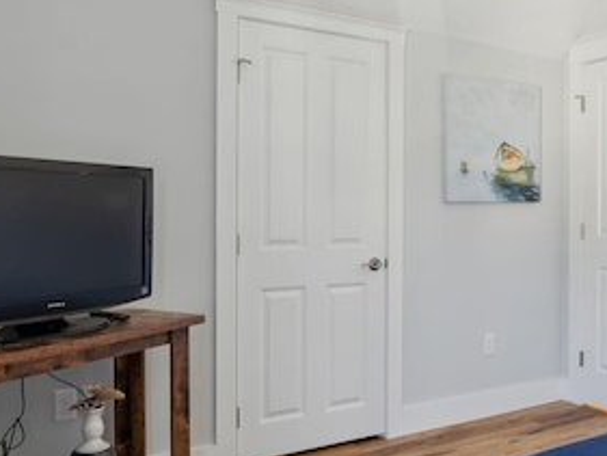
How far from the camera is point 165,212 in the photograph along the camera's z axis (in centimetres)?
286

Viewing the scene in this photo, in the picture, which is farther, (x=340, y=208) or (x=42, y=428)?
(x=340, y=208)

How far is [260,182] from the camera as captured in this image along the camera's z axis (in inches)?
120

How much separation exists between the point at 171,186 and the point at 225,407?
3.30 ft

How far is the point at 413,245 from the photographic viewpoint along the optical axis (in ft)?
11.1

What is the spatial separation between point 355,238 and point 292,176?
0.46 m

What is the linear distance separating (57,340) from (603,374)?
292cm

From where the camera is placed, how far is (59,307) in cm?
229

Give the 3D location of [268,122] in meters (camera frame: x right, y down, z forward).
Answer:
(-0.14, -0.49, 3.06)

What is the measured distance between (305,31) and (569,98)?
5.71ft

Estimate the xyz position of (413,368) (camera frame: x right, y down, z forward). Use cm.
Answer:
(61, 76, 339)

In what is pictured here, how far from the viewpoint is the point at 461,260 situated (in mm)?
3517

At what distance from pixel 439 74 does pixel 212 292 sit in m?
1.68

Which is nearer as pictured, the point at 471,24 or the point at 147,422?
the point at 147,422

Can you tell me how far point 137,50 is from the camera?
281 cm

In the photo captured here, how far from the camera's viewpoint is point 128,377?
2655mm

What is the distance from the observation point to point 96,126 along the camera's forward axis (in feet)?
9.03

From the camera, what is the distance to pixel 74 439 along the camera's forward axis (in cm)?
274

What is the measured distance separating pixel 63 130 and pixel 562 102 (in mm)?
2757

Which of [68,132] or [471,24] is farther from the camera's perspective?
[471,24]

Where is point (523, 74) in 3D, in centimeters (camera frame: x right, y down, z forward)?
(133, -92, 365)
